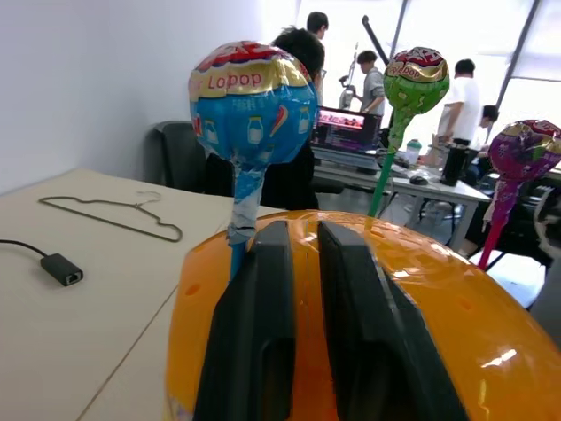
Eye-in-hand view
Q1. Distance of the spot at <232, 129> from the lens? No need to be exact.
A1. 90 mm

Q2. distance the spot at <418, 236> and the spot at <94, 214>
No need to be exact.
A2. 698 mm

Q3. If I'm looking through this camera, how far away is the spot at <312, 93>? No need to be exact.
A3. 103 mm

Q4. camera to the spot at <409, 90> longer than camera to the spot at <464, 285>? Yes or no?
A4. Yes

